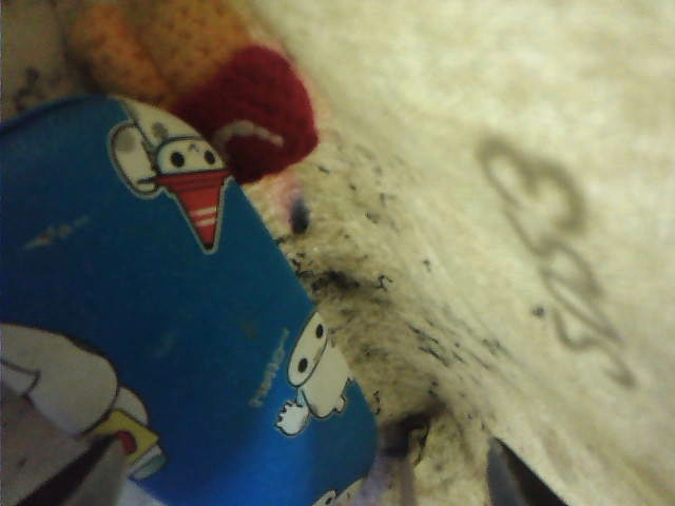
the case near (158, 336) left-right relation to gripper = Left.
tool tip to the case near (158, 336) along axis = 11 mm.
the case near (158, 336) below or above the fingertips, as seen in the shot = Above.
